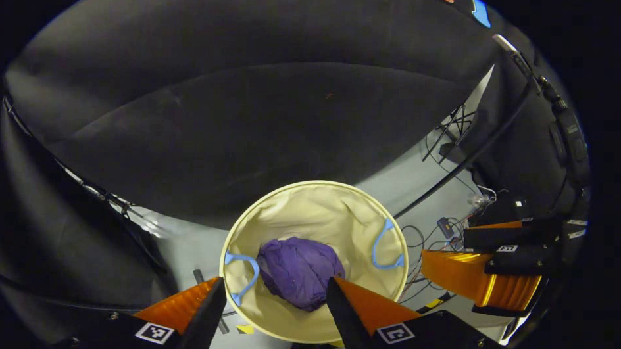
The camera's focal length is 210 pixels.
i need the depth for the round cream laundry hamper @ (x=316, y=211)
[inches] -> 19.8 inches
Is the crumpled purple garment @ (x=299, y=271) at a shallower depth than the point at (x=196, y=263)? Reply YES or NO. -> YES
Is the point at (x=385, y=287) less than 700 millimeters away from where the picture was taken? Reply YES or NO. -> YES
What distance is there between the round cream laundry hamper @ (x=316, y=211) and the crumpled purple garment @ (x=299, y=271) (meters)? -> 0.185 meters
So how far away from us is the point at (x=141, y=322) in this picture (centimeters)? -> 4.6 centimeters
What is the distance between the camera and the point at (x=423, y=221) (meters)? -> 0.933 meters
